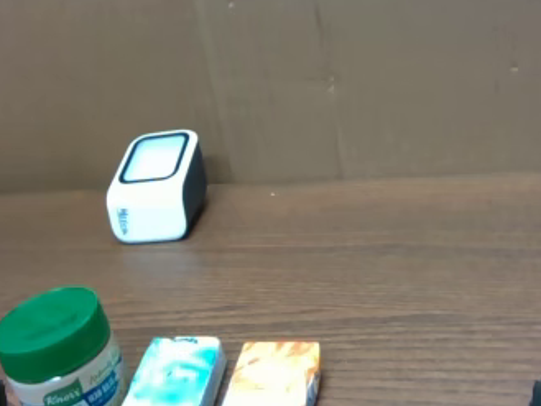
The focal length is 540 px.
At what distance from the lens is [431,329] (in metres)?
0.381

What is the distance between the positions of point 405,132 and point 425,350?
308mm

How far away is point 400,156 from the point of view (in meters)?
0.622

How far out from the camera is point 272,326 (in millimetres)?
419

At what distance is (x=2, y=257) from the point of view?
63.3cm

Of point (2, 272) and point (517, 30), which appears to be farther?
point (2, 272)

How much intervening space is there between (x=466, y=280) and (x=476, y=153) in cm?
21.5

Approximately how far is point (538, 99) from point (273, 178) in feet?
1.041

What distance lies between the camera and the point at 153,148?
62.5 centimetres

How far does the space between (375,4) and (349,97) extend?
105 millimetres

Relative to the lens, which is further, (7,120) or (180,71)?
(7,120)

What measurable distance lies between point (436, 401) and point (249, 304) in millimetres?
179

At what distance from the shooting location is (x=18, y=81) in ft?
2.489

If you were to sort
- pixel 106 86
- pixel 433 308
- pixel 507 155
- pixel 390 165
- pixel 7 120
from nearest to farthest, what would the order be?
1. pixel 433 308
2. pixel 507 155
3. pixel 390 165
4. pixel 106 86
5. pixel 7 120

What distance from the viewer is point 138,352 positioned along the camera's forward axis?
0.420m

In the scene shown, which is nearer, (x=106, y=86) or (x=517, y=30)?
(x=517, y=30)

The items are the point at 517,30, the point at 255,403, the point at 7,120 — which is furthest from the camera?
the point at 7,120

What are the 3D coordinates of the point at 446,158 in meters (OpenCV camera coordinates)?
(0.200, -0.050, 0.605)

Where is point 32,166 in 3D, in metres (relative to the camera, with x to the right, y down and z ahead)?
(-0.367, -0.056, 0.824)

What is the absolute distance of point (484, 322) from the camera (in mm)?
377

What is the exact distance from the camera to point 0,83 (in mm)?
772

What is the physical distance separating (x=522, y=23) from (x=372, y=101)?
168 mm

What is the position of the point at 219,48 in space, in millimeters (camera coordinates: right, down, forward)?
(-60, -184, 635)
